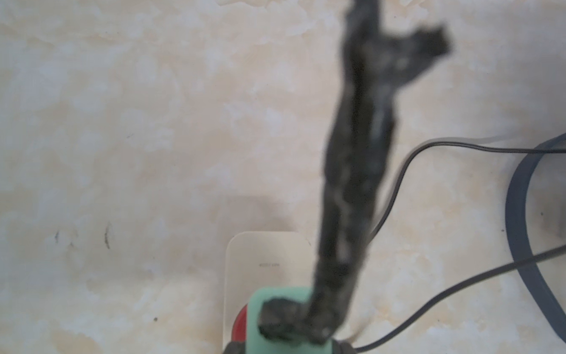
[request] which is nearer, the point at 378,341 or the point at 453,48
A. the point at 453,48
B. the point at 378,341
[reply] B. the point at 378,341
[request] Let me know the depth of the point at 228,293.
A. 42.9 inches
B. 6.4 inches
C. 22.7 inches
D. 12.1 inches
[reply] B. 6.4 inches
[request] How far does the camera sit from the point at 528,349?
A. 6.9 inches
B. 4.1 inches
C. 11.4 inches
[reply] A. 6.9 inches
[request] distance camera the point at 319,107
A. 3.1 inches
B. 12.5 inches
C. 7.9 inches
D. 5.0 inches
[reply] C. 7.9 inches
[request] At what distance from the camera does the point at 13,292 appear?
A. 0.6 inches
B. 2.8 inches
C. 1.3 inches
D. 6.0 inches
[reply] D. 6.0 inches
